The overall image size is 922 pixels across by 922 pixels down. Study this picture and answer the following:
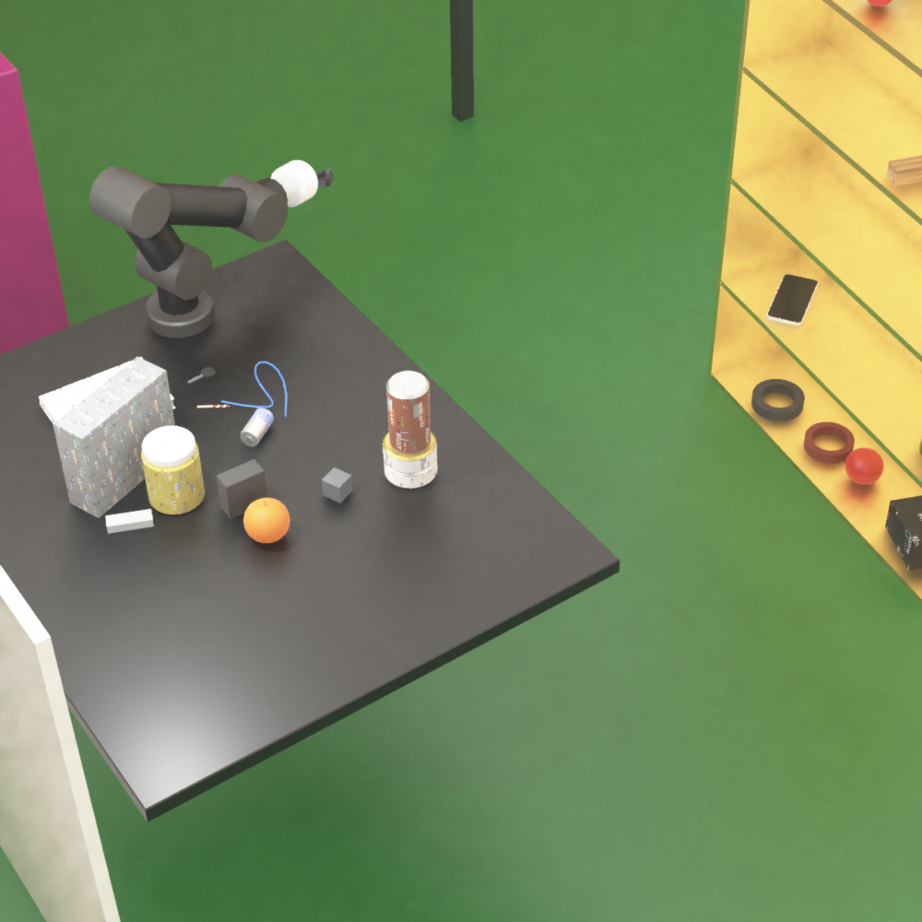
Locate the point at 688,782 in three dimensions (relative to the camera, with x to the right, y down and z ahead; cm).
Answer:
(40.9, 57.8, 337.3)

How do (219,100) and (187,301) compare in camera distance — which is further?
(219,100)

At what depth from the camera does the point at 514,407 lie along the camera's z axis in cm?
411.5

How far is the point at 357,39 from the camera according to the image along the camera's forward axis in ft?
17.21

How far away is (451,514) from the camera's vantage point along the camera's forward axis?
116.38 inches

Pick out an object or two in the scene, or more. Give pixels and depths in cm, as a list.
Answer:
- battery (256,427): 306.5 cm
- box (112,435): 290.2 cm

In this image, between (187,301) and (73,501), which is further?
(187,301)

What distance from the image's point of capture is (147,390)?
2933mm

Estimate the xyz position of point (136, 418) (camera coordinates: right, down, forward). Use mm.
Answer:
(-508, -67, 2939)

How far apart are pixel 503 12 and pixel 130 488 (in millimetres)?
2768

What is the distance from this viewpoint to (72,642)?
277.3 cm

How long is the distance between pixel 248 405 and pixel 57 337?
0.40m

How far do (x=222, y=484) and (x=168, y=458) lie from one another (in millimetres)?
94

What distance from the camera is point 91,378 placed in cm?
317.4

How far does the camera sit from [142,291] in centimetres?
442.9

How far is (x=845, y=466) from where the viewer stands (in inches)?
155.26

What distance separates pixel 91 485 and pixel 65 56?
8.591 feet
